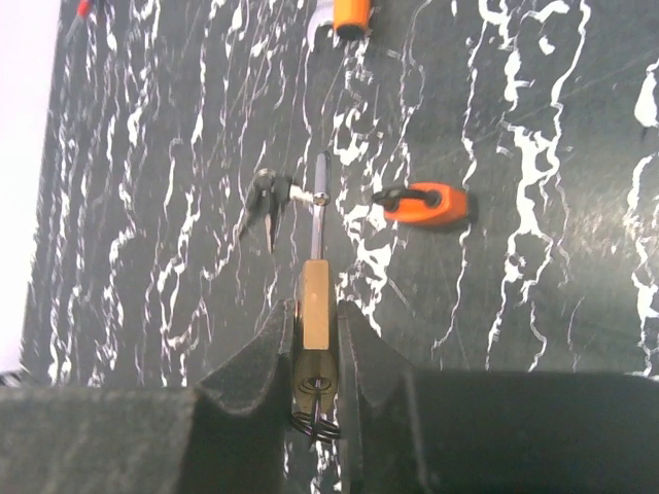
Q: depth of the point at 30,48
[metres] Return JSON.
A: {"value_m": 0.696}
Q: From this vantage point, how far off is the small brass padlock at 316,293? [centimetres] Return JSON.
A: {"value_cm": 12.2}
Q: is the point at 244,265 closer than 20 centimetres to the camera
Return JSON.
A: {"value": false}
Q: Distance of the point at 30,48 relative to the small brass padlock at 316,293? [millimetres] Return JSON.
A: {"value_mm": 809}
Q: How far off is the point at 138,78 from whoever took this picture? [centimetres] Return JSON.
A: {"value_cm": 52.2}
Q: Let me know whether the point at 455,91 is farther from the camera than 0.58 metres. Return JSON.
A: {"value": false}
